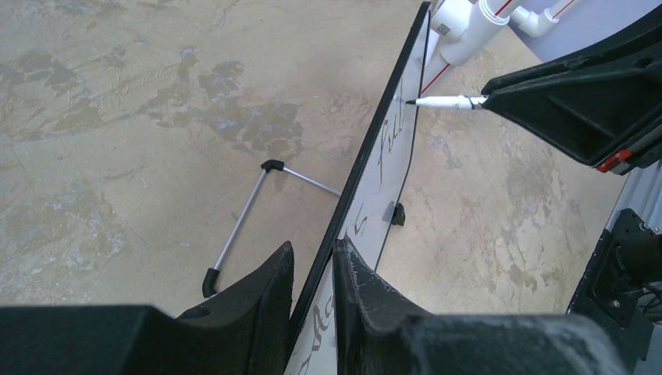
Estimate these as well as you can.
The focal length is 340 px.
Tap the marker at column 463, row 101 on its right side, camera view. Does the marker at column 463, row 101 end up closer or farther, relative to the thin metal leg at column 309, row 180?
closer
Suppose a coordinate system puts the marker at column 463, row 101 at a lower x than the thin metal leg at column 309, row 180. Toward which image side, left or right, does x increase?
left
